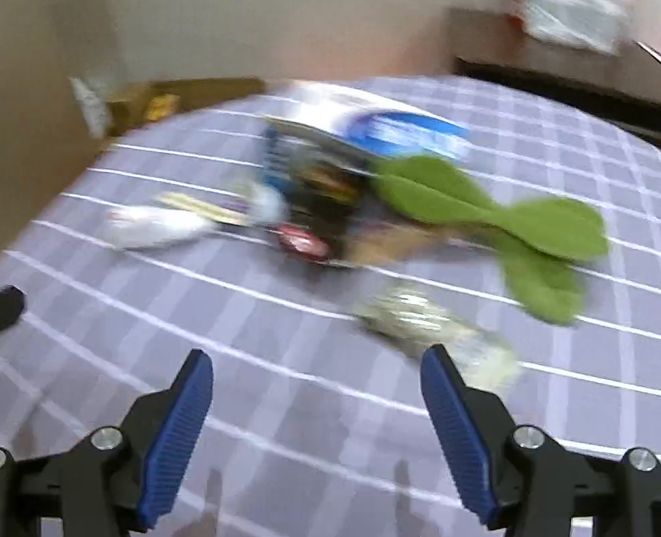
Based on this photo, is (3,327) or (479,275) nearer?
(3,327)

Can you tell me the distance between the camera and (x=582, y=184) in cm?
25.3

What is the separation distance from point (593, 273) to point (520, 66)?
1.726 ft

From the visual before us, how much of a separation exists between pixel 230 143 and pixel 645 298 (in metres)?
0.304

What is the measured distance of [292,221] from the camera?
21.1cm

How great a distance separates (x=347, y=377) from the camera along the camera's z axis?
6.77 inches

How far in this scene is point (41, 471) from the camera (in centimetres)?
6.2

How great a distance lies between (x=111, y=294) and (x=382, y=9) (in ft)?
3.322

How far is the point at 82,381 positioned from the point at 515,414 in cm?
19.8

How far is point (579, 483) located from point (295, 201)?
189mm

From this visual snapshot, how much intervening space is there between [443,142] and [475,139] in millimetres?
62

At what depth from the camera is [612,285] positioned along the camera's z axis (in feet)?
0.636

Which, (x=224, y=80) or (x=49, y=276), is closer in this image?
(x=49, y=276)

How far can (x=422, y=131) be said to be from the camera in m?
0.250

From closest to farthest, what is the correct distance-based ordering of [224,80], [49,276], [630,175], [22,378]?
[22,378], [49,276], [630,175], [224,80]

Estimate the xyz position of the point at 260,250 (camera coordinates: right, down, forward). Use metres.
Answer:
(-0.038, -0.009, 0.224)

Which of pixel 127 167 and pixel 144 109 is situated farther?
pixel 144 109

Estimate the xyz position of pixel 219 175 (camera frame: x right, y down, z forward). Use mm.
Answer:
(-76, -63, 274)

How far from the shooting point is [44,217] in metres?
0.259

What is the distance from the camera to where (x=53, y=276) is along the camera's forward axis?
219 millimetres

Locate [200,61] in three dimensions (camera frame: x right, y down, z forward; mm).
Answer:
(-399, -637, 1128)

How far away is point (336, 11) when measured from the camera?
3.100 feet

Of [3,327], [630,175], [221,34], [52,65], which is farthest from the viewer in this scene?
[221,34]
